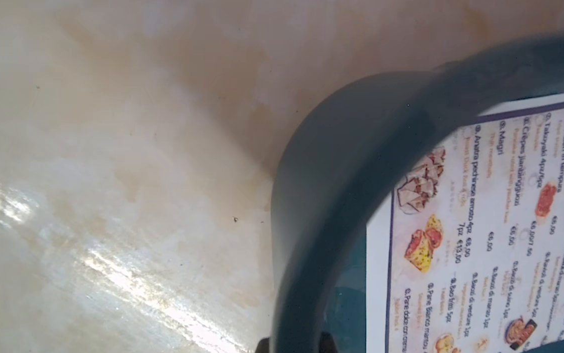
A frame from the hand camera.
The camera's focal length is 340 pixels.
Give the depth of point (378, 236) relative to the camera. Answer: 14.4 cm.
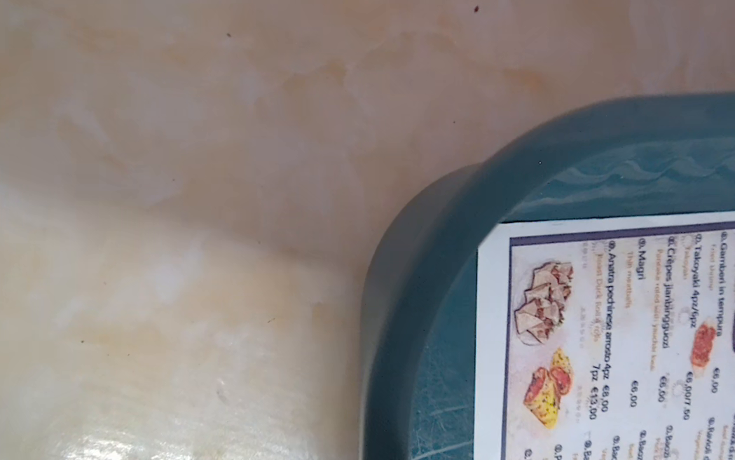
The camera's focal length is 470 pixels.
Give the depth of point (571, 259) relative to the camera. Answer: 15.0 cm.
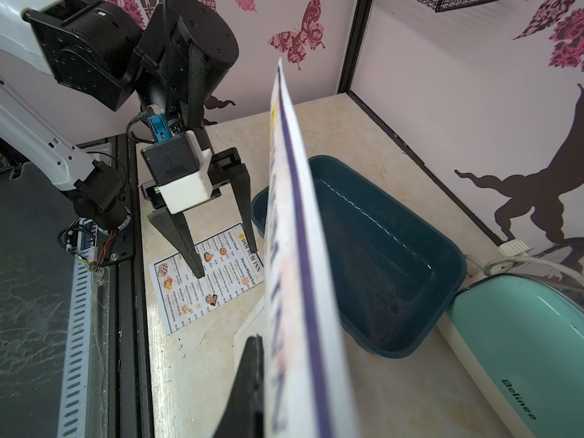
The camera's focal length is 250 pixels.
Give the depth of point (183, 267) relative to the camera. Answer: 48.3 cm.
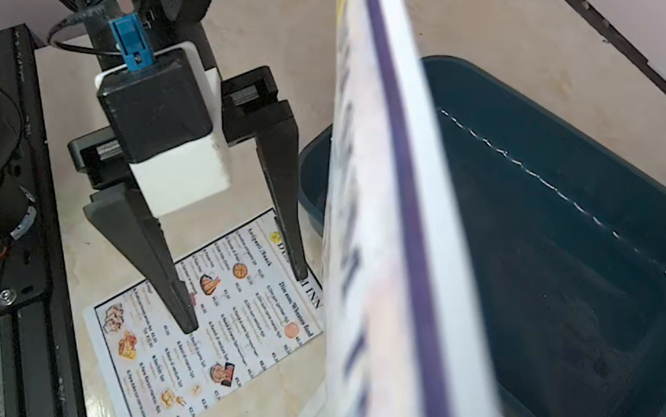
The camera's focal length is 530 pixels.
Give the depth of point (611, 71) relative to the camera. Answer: 67.6 cm.
